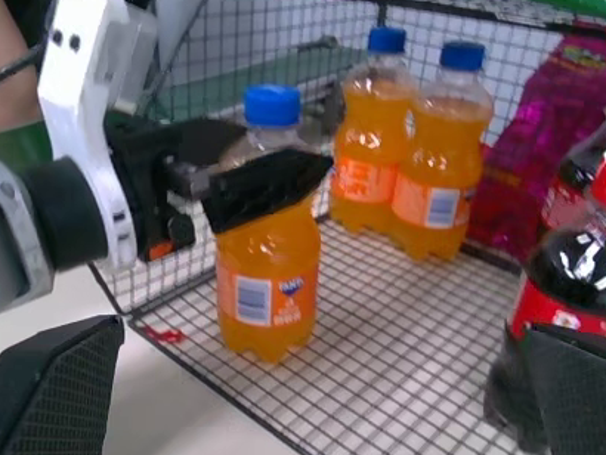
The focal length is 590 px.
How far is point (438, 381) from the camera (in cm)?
36.2
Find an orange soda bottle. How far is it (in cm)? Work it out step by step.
Location: (439, 175)
Endpoints: (420, 259), (469, 43)
Span in the image = √((469 − 420)² + (259 − 43)²) = 221 px
True span ≈ 15.8 cm
Distance = focal length × true span / span in the image = 590 × 15.8 / 221 = 42.2 cm
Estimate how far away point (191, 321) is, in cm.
39.6
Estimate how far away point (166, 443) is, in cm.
31.1
